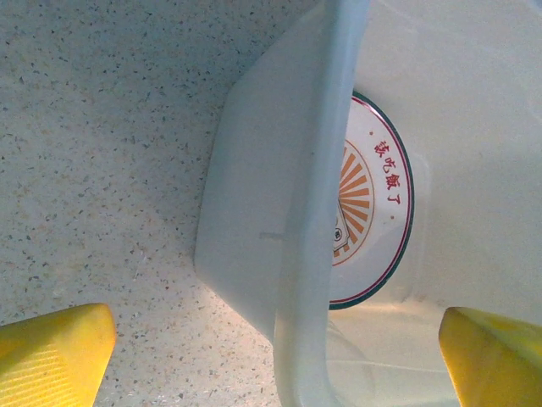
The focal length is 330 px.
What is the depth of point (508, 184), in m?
0.337
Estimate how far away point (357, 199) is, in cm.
30.2
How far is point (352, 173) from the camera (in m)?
0.299
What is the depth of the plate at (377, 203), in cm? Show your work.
Actual size: about 16.3 cm
Opposite edges: (366, 298), (384, 115)
Size in pixels = sqrt((384 - 366)^2 + (298 - 115)^2) = 184 px
Depth = focal length * actual size / size in pixels = 330 * 16.3 / 184 = 29.2 cm
